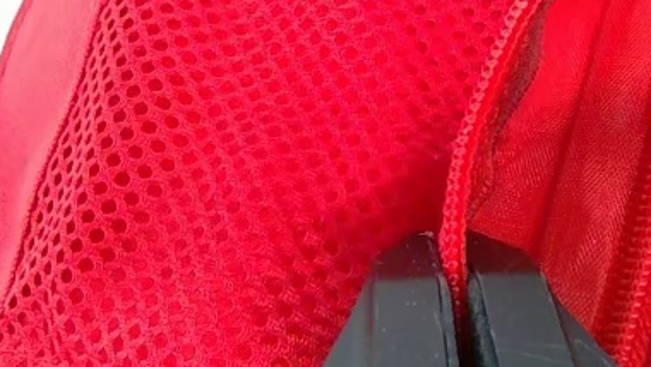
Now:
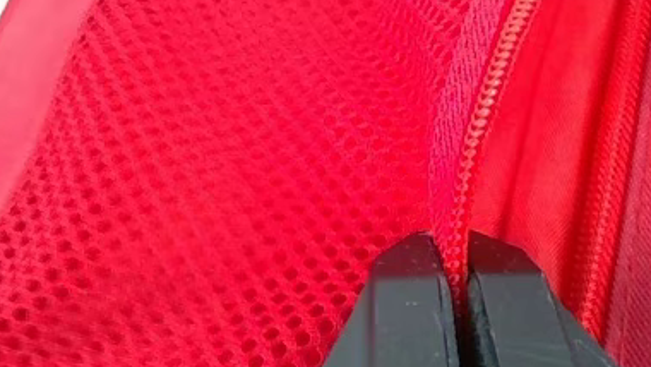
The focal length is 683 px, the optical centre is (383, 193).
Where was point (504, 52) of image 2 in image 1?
moved
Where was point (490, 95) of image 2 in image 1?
moved
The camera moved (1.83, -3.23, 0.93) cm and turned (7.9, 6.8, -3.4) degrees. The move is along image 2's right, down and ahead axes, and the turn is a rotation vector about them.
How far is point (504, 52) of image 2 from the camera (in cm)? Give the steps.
In image 1: it moved, so can't triangulate
Depth: about 9.1 cm
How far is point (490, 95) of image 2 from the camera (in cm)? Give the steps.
In image 1: it moved, so can't triangulate
Depth: about 8.9 cm
